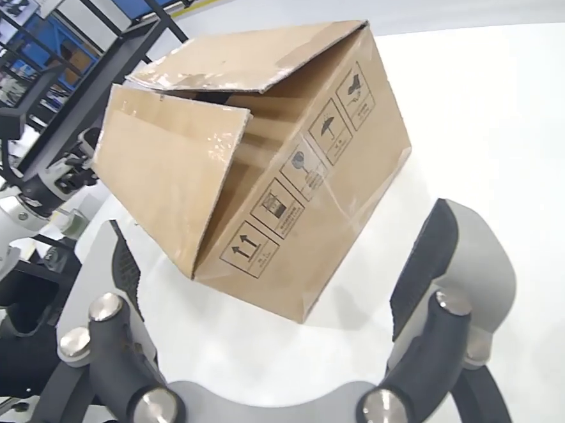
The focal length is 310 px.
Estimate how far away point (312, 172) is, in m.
0.253
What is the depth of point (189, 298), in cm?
41.5
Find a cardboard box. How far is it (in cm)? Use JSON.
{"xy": [256, 192], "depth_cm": 22.0}
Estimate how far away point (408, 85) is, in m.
0.409
